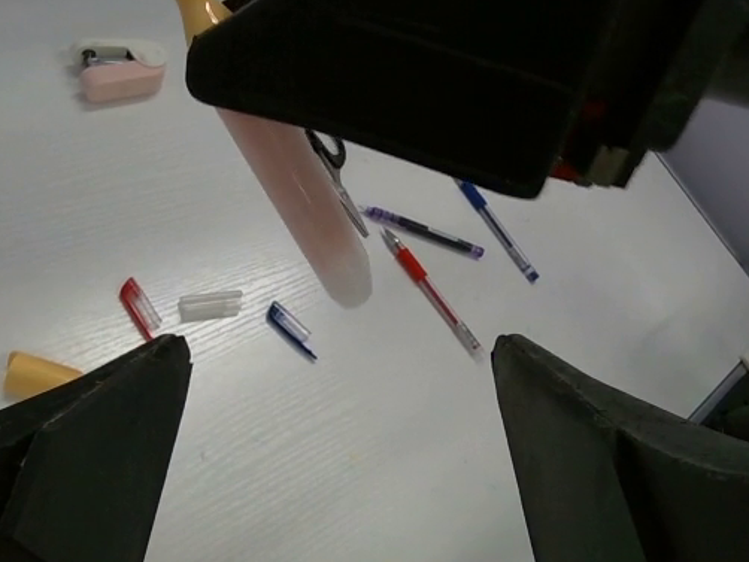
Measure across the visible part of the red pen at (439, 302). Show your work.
True size ≈ 12.8 cm
Opposite edges: (383, 229), (479, 353)
Apparent size = sqrt((479 - 383)^2 + (353 - 229)^2) = 157 px
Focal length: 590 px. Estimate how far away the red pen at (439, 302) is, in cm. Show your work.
Depth = focal length * true size / apparent size = 590 * 12.8 / 157 = 48.1 cm
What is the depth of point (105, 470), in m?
0.104
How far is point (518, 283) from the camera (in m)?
0.532
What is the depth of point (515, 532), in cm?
41.8
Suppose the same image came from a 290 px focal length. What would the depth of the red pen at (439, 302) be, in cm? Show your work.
Depth = focal length * true size / apparent size = 290 * 12.8 / 157 = 23.6 cm
